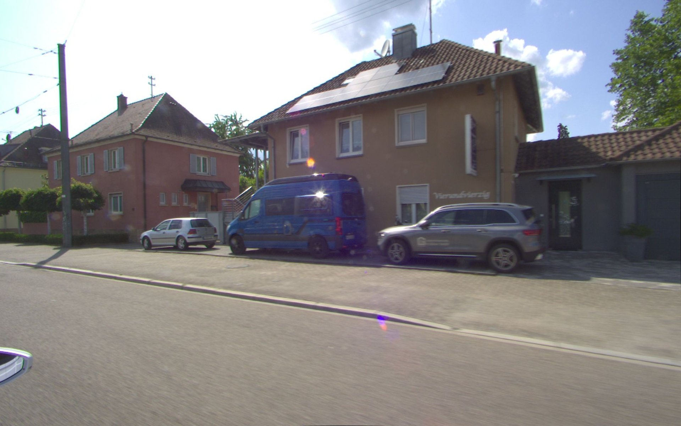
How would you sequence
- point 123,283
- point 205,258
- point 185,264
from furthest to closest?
point 205,258
point 185,264
point 123,283

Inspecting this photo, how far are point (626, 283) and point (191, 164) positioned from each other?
85.1 ft

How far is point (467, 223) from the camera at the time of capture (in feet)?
30.4

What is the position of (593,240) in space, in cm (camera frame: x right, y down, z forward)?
(824, 67, 1138)

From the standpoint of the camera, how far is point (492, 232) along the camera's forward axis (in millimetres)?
8760

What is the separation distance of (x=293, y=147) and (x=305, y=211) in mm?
5522

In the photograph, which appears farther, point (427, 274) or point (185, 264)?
point (185, 264)

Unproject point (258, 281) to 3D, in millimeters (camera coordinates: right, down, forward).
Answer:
(-1963, 1422, 8304)

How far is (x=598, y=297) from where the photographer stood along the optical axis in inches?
254

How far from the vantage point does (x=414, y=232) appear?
32.3 feet

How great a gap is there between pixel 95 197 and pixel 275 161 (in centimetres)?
1296

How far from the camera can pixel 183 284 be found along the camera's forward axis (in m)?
8.19

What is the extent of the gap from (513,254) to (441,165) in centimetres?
478

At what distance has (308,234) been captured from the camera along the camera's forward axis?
39.1ft

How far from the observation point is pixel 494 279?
8.04 m

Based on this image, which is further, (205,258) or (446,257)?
(205,258)

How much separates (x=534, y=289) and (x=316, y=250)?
664cm

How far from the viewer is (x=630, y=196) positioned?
10356 mm

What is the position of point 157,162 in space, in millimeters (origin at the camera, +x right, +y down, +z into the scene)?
(-12546, -3748, 23807)

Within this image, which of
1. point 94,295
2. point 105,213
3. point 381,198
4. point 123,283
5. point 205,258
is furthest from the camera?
point 105,213

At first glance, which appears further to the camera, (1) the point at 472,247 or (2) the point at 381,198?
(2) the point at 381,198

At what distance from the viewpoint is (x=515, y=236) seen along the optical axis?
847 centimetres

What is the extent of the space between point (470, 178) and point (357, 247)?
4.49 m
